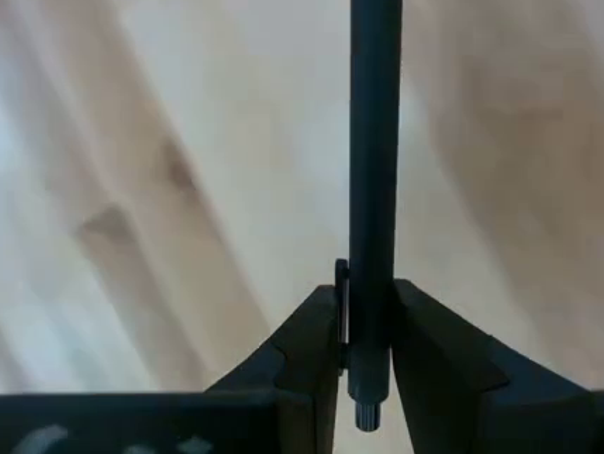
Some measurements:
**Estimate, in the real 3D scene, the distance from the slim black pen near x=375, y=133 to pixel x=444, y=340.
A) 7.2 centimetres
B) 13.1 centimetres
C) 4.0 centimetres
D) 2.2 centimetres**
C) 4.0 centimetres

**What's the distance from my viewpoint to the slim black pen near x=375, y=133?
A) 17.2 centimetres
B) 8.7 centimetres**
B) 8.7 centimetres

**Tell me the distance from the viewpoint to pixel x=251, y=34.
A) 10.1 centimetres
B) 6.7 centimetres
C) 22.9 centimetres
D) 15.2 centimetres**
D) 15.2 centimetres

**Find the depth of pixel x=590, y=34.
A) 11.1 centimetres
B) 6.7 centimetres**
A) 11.1 centimetres

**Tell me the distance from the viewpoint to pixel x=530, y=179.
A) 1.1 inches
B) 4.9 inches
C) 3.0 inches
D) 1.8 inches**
B) 4.9 inches

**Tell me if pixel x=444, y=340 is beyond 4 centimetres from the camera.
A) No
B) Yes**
B) Yes

